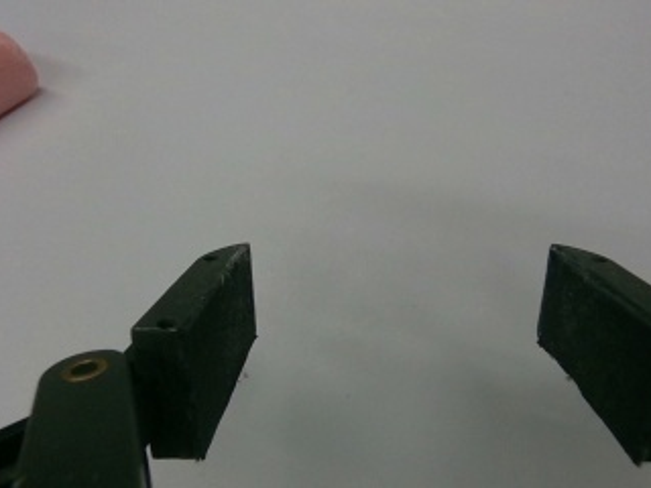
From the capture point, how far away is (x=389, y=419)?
11.2 cm

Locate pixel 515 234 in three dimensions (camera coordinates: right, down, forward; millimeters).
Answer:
(63, -3, 142)

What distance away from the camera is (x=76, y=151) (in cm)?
18.7

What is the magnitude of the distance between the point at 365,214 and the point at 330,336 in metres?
0.047

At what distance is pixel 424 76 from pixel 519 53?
0.166 ft

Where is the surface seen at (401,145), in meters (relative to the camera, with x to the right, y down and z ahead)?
(0.030, -0.039, 0.173)

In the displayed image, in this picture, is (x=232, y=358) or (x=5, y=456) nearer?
(x=5, y=456)

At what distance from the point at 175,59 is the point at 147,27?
41mm

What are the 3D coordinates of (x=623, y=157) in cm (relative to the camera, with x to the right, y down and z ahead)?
(11.3, -3.3, 15.8)

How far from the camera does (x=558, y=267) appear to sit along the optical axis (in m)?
0.086

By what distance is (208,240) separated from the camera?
0.153 meters

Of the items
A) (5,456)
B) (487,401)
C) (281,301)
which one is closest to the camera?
(5,456)

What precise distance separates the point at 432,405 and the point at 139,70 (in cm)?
20.4

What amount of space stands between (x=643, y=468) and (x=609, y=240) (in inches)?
2.76

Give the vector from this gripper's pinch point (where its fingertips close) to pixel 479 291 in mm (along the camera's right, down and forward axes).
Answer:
(29, 8, 19)

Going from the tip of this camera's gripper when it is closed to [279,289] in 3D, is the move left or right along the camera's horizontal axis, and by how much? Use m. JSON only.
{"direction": "left", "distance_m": 0.031}

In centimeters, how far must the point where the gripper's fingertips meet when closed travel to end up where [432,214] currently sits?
4.7

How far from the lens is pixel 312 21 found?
23.9 cm

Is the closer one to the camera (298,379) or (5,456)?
(5,456)

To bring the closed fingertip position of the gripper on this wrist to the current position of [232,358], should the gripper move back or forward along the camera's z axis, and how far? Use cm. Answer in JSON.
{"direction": "back", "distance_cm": 2.6}

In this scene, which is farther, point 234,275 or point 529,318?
point 529,318

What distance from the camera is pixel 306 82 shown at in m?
0.204

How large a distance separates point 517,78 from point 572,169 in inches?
2.38

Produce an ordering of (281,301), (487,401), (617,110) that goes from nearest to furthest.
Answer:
(487,401) < (281,301) < (617,110)

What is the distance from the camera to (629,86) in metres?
0.184

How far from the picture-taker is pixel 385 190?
159mm

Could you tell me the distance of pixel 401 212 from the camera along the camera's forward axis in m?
0.153
